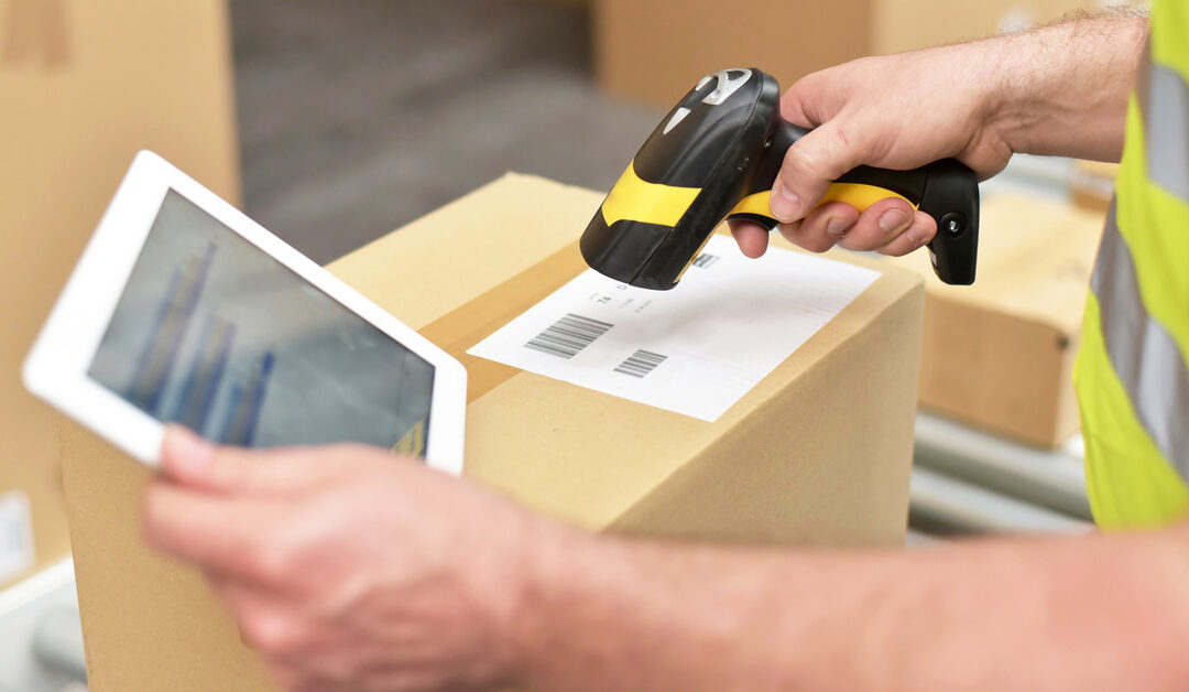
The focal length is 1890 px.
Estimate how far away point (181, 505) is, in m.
0.70
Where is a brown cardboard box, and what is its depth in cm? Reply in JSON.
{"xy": [1012, 322], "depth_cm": 143.1}
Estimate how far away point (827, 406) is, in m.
0.95
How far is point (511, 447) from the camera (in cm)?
87.8
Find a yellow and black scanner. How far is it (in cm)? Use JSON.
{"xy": [741, 180], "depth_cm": 95.7}
